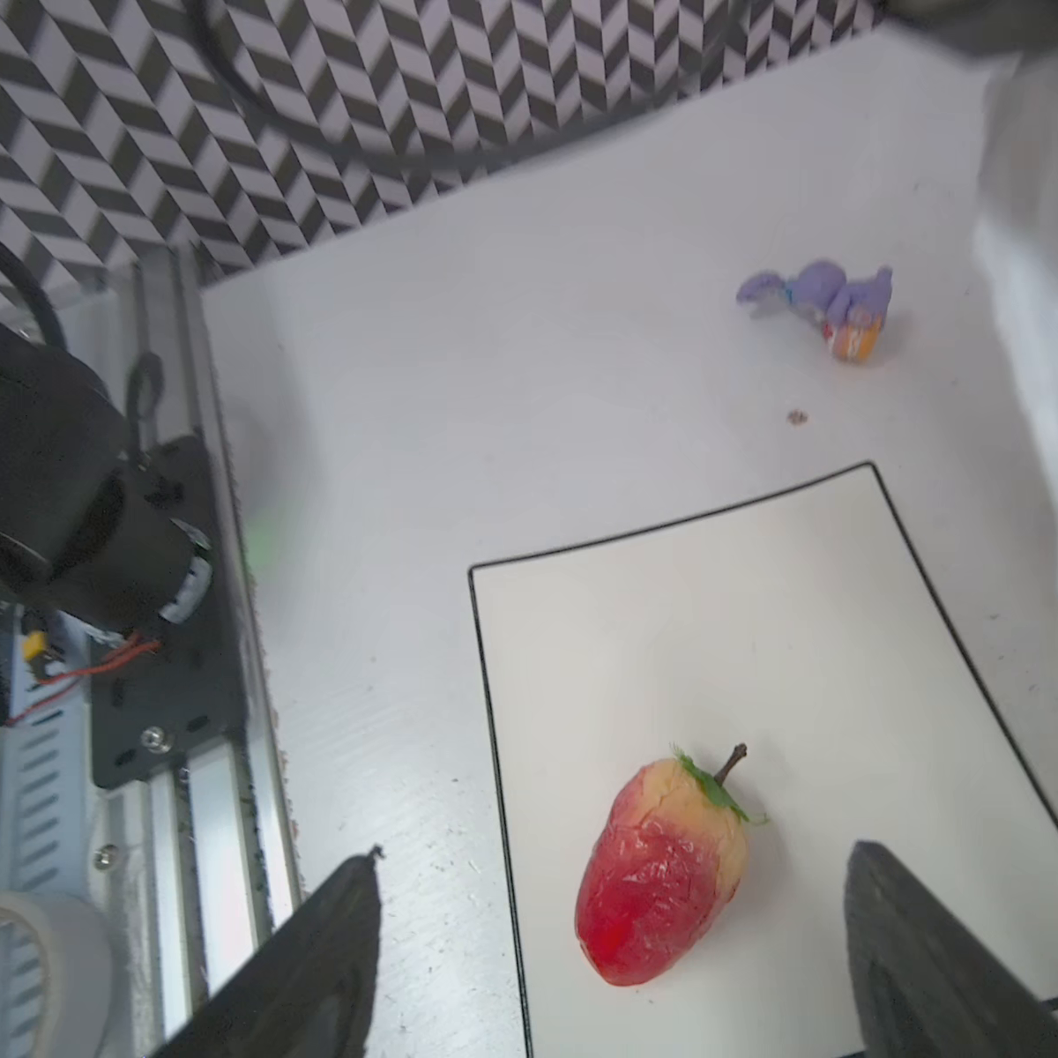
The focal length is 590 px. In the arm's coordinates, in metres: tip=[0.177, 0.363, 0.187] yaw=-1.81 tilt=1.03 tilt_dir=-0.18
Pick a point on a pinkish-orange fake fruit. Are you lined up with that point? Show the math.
Pinkish-orange fake fruit: at (669, 857)
Spot straight below the gripper: (593, 910)
Error right in the image ≈ 0.027 m
Error up in the image ≈ 0.015 m
Image right, in the arm's axes = (cos(yaw), sin(yaw)) = (cos(-1.81), sin(-1.81)) = (-0.237, -0.972)
Image up, in the arm's axes = (-sin(yaw), cos(yaw)) = (0.972, -0.237)
Move = error right × image right + error up × image up = 0.027 × (-0.237, -0.972) + 0.015 × (0.972, -0.237) = (0.008, -0.030) m
Target = tip + move = (0.177, 0.363) + (0.008, -0.030) = (0.185, 0.333) m
Length of the move = √(0.008² + (-0.030)²) = 0.031 m
Lined up (within 0.02 m)? 0.031 ≥ 0.02, so no
